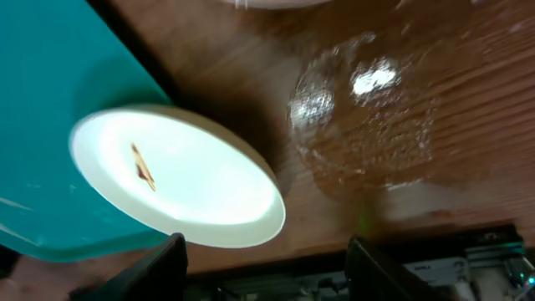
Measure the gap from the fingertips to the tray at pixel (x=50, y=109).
Around 23.2 centimetres
